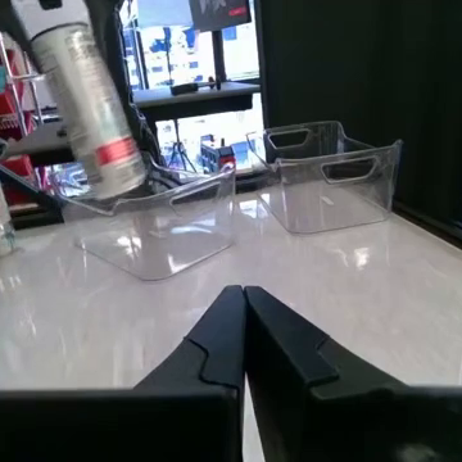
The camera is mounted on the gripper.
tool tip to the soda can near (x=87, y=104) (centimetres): 32.1
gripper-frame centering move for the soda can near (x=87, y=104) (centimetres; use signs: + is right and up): -11.8, 3.1
